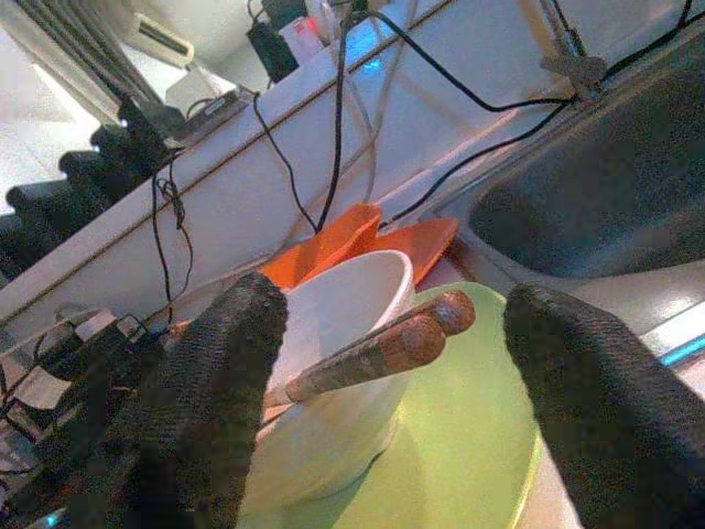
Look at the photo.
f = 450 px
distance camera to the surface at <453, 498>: 15.7 centimeters
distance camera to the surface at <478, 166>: 57.8 centimeters
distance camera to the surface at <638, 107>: 49.4 centimeters
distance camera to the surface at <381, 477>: 18.8 centimeters
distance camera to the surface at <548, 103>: 55.9 centimeters
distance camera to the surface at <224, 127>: 55.7 centimeters
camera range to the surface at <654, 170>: 50.5 centimeters
